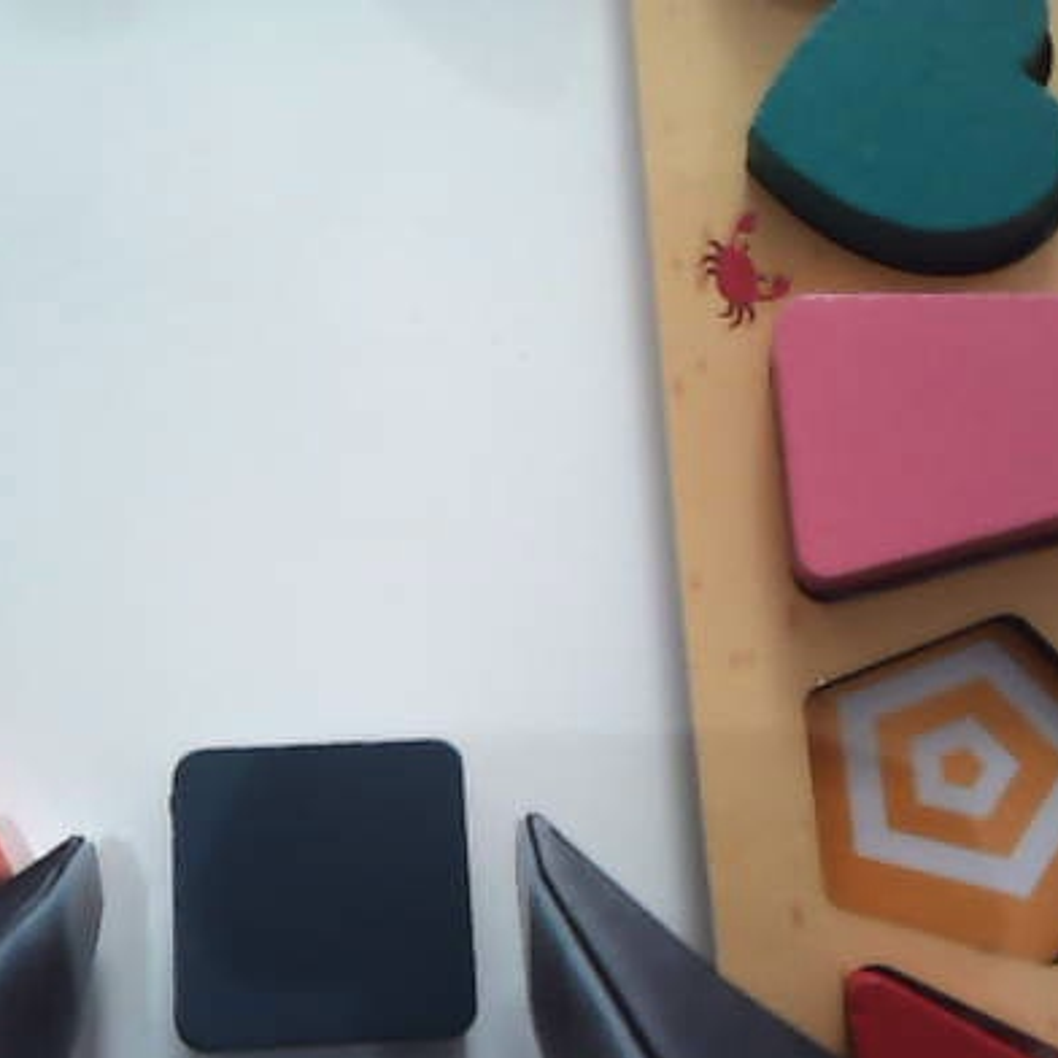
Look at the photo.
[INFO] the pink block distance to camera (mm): 142
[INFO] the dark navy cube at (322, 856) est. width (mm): 27
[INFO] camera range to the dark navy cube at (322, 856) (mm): 115
